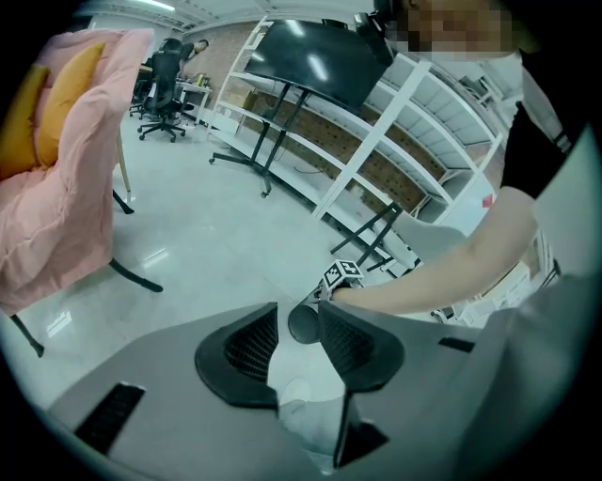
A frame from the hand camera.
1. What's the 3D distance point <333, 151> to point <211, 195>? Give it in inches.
62.9
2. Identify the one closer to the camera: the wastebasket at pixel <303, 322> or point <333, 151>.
wastebasket at pixel <303, 322>
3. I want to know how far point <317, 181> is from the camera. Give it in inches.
76.4
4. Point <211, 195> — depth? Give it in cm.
92.5
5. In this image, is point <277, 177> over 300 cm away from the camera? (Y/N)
N
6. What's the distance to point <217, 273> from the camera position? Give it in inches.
23.3
